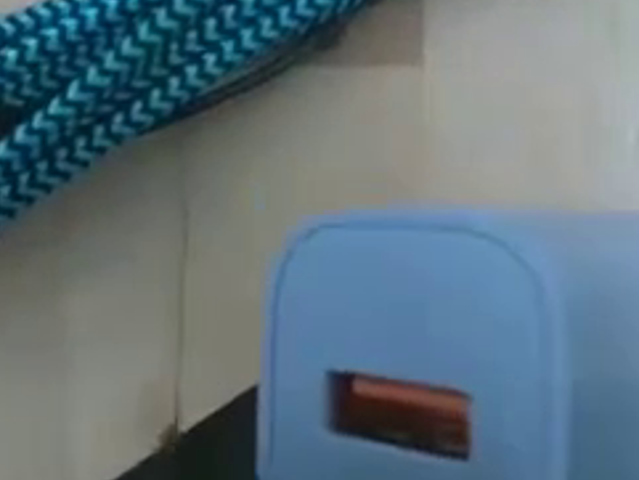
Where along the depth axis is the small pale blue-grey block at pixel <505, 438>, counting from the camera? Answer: 2.5in
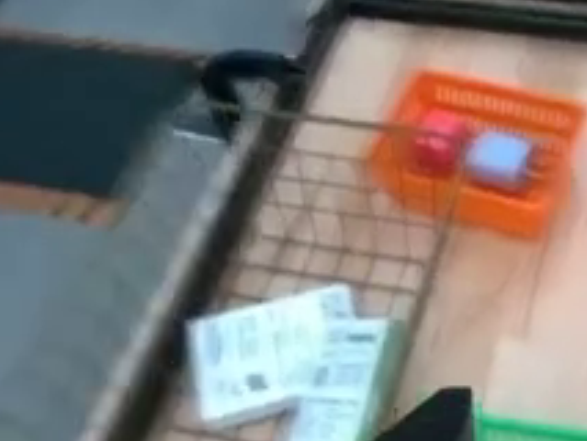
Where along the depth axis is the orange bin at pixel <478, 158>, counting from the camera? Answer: 28.2in
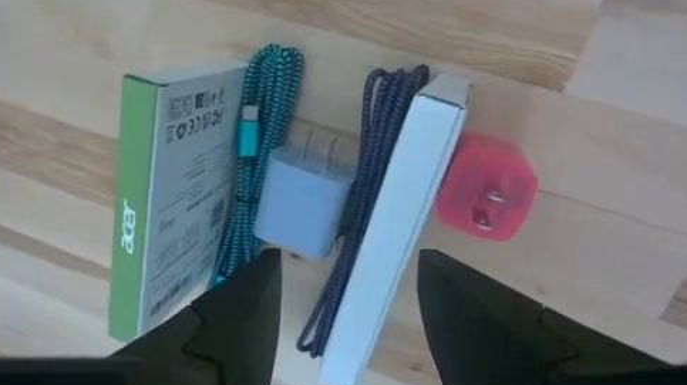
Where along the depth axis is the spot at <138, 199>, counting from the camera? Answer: 6.6in
